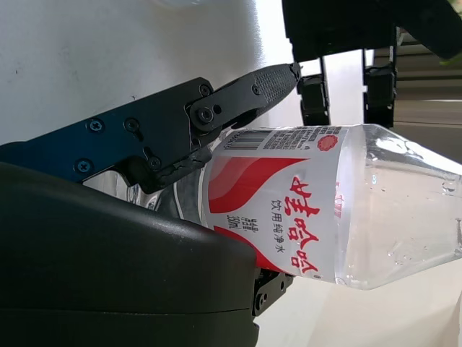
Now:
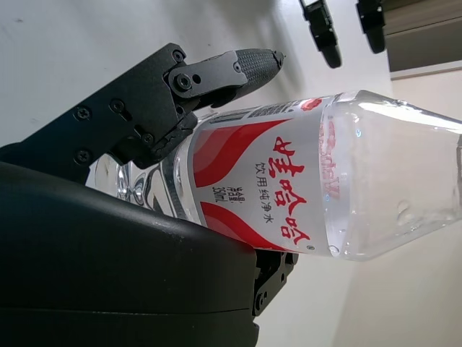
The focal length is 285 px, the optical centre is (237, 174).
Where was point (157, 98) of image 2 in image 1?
moved
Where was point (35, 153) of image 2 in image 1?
on the gripper
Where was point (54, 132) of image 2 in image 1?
on the gripper
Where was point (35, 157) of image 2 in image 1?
on the gripper
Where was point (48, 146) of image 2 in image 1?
on the gripper
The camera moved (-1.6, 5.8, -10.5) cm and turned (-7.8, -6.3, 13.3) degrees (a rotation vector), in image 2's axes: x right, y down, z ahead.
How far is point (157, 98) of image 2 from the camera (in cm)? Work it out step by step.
Match in image 1: it moved, so can't triangulate
Estimated depth ≈ 8.2 cm
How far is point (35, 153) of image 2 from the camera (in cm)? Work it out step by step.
Match in image 1: it moves with the camera, so can't triangulate
Estimated depth ≈ 6.4 cm
